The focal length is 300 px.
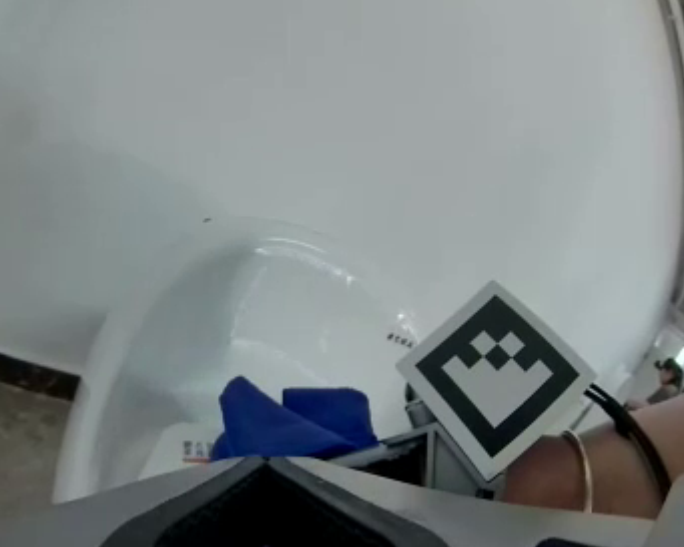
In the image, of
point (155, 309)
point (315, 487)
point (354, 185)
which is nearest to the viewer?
point (315, 487)

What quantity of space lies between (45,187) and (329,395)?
0.541m

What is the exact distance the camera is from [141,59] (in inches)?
13.78

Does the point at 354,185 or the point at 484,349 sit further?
the point at 354,185

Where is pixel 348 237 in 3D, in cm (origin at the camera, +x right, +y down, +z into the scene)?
(1.3, -7.6, 64.8)

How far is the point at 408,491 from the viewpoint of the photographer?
8.3cm

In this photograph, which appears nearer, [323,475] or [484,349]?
[323,475]

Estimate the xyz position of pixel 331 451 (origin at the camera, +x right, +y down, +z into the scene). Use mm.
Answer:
(-2, 99, 154)

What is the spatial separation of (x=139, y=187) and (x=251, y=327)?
1.154 ft

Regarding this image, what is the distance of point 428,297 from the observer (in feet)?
2.759

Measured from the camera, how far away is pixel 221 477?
0.250 ft

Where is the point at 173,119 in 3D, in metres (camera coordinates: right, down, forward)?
(-0.250, -0.255, 0.408)

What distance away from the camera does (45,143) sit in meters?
0.318

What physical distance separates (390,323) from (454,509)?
31.1 centimetres

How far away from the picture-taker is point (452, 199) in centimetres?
73.8

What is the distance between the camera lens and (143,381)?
18.1 cm

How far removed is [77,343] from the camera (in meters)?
0.447

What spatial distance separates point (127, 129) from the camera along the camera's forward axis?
37.8 cm

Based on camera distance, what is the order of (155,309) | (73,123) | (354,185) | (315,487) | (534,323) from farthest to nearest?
(354,185)
(73,123)
(155,309)
(534,323)
(315,487)

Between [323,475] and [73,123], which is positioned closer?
[323,475]

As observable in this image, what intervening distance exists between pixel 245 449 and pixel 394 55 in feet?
2.160

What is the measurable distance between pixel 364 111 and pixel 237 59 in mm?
242
